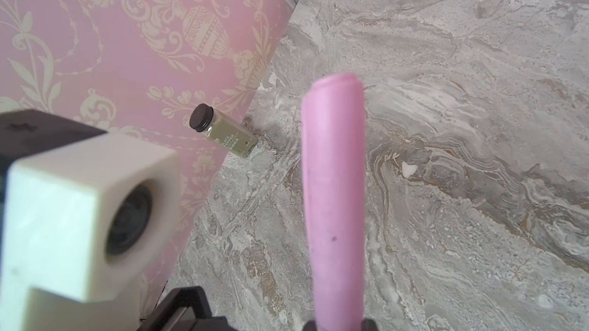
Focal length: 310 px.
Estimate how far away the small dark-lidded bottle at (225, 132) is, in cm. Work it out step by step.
Physical span ≈ 11.2 cm
Edge pixels: (192, 113), (253, 148)
Apparent span = sqrt((253 - 192)^2 + (148 - 113)^2) = 70 px
Distance = focal length * physical span / apparent span = 310 * 11.2 / 70 = 49.6 cm
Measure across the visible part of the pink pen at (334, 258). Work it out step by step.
Physical span ≈ 1.2 cm
Edge pixels: (309, 258), (363, 258)
Apparent span = 363 - 309 = 54 px
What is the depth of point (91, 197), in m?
0.06
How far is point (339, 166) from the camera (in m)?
0.06
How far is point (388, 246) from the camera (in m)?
0.36
